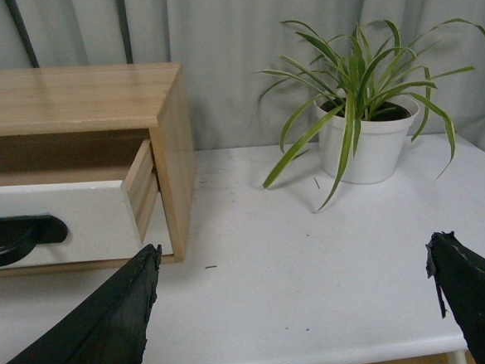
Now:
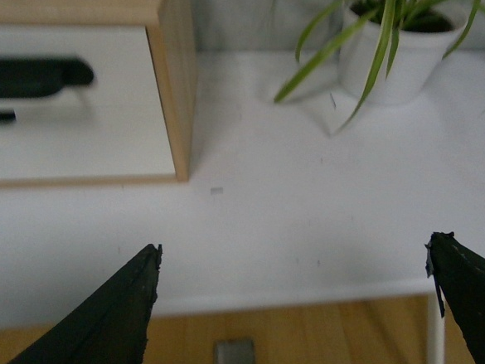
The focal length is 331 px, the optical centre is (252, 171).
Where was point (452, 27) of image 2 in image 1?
[408, 115]
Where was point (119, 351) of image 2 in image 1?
on the gripper
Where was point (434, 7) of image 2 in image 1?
[390, 101]
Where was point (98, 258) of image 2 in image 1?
hidden
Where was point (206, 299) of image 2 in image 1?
out of view
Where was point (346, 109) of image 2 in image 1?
[327, 189]
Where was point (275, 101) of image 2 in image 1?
[264, 186]
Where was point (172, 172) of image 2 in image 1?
[170, 253]
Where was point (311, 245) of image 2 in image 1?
[300, 313]
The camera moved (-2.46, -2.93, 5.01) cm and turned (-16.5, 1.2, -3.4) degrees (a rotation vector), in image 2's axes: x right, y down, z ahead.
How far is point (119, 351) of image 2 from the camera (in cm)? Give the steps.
Match in image 1: it moves with the camera, so can't triangulate
Depth by eye: about 7.7 cm
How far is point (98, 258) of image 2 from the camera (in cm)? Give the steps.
Match in image 1: hidden, so can't triangulate
Depth by eye: about 35.1 cm
